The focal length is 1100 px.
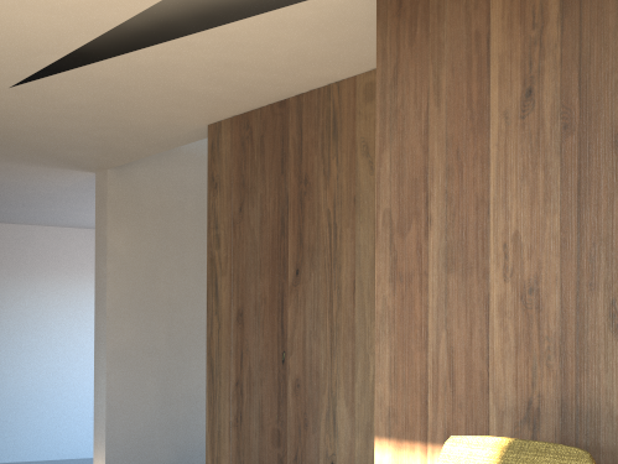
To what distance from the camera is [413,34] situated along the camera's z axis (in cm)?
389

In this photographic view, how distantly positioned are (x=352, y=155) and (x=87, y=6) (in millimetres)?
1625

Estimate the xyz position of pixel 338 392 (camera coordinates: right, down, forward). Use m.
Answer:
(0.15, 0.81, 5.49)

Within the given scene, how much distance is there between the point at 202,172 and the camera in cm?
880

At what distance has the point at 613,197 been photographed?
3104mm

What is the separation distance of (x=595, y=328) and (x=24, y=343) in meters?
10.1

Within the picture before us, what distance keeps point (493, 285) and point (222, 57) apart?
2.22 meters

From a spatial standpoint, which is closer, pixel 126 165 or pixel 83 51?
pixel 83 51

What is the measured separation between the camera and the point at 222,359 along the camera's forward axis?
6467 millimetres

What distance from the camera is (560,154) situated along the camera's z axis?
328 centimetres

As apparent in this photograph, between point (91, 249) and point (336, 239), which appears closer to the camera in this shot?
point (336, 239)

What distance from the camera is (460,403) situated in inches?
140

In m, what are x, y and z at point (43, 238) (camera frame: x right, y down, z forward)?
(-3.04, 0.07, 12.58)

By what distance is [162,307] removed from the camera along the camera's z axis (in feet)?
28.2

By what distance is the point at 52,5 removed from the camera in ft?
14.5

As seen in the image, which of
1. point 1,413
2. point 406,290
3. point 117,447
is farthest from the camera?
point 1,413

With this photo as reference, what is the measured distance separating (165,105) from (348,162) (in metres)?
1.28

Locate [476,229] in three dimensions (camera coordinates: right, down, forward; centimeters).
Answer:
(54, -1, 356)

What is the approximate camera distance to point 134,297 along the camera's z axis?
849 cm

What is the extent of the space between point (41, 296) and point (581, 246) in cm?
1011

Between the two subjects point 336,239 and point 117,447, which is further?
point 117,447

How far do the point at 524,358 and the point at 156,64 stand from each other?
8.88 ft

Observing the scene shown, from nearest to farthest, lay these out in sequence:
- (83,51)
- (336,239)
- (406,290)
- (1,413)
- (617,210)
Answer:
1. (617,210)
2. (406,290)
3. (336,239)
4. (83,51)
5. (1,413)
